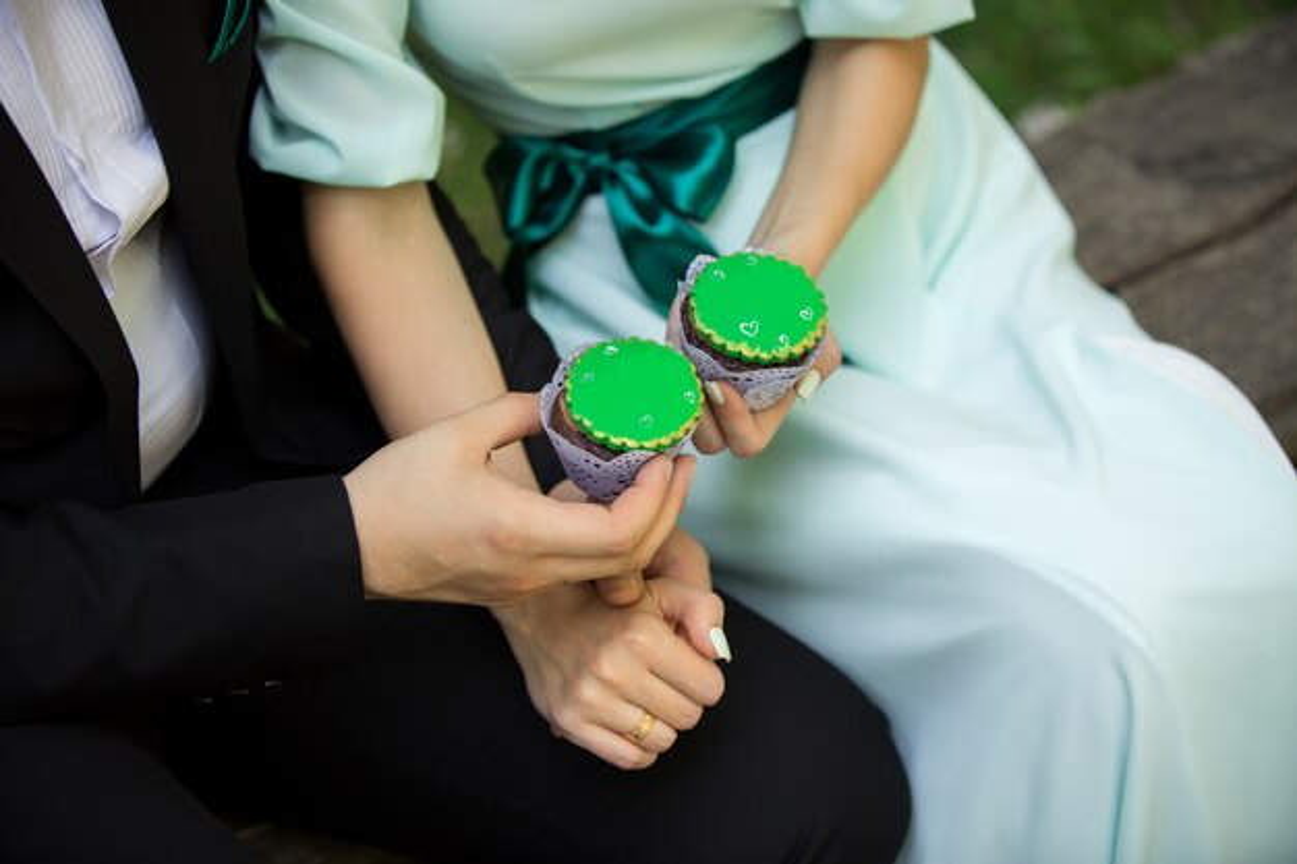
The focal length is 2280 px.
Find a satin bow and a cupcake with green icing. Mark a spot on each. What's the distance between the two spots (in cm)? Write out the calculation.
Satin bow: at (641, 177), depth: about 128.9 cm
Cupcake with green icing: at (620, 411), depth: about 98.9 cm
Difference in the image plane: about 13.5 cm
Depth difference = 128.9 - 98.9 = 30.0 cm
Distance = sqrt(difference in the image plane^2 + depth difference^2) = sqrt(13.5^2 + 30.0^2) = 32.9 cm
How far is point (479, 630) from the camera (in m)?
1.18
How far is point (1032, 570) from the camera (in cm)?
112.8
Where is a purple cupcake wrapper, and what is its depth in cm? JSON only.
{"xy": [744, 380], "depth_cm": 104.7}
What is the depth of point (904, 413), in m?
1.21
